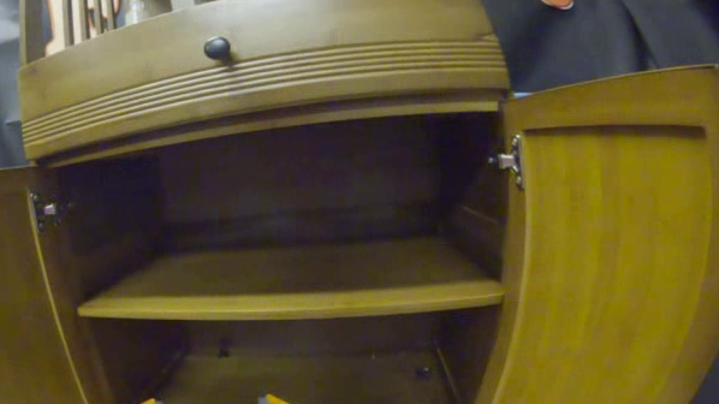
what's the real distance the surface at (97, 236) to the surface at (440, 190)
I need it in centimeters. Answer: Around 54.1 cm.
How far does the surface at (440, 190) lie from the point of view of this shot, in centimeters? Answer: The depth is 66.0 cm.
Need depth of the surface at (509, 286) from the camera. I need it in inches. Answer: It's 13.8 in away.
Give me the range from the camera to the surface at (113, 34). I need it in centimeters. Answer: I'd say 30.2 cm.
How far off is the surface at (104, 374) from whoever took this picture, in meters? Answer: Somewhere near 0.397 m.
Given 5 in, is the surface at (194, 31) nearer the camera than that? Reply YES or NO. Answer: NO
